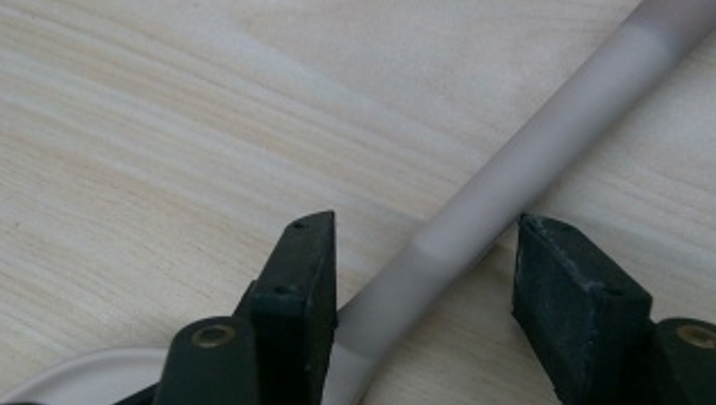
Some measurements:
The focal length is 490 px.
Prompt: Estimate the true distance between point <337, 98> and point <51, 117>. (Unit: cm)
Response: 8.7 cm

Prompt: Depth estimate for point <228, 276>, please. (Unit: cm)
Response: 12.9 cm

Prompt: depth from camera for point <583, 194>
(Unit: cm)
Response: 11.4 cm

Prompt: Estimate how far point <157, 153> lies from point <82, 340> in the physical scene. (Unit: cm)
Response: 5.4 cm

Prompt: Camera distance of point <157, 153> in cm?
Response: 14.0 cm

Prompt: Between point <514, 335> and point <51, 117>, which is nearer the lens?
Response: point <514, 335>

